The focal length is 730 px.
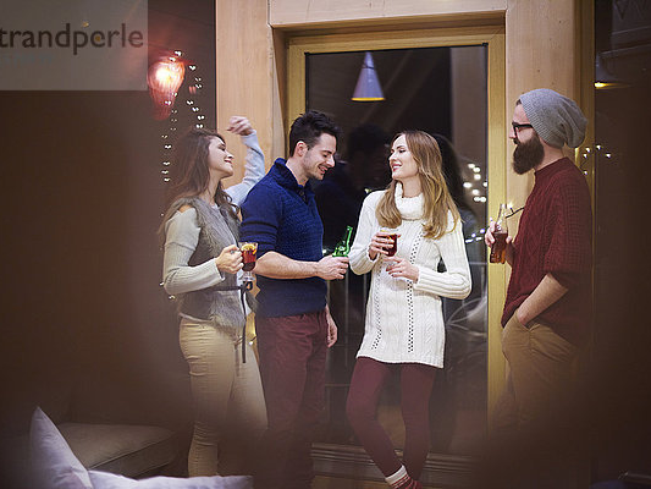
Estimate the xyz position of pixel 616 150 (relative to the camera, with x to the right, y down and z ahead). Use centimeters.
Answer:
(121, -39, 305)

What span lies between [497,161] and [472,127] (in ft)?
0.62

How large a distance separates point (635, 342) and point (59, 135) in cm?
298

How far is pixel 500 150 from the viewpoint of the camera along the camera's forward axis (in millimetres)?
3199

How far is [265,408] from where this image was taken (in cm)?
346

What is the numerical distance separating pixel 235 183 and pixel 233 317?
63 centimetres

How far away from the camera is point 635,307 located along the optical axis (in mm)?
3049

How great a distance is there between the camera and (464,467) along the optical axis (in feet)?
10.8

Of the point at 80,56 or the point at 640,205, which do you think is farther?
the point at 80,56

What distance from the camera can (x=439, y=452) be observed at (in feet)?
10.8

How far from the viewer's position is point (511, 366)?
10.5 feet

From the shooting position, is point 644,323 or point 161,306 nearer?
point 644,323

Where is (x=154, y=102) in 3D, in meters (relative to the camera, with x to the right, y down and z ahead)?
(-0.85, -0.71, 3.66)

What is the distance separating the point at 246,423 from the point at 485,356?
46.0 inches

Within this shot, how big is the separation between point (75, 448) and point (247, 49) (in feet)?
6.71

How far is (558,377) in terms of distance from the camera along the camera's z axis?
3102mm

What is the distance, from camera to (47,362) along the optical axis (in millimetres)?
3876

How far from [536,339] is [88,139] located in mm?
2424

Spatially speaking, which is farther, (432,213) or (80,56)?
(80,56)

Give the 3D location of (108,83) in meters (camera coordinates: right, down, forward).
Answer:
(-1.11, -0.82, 3.74)

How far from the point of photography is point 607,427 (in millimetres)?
3108
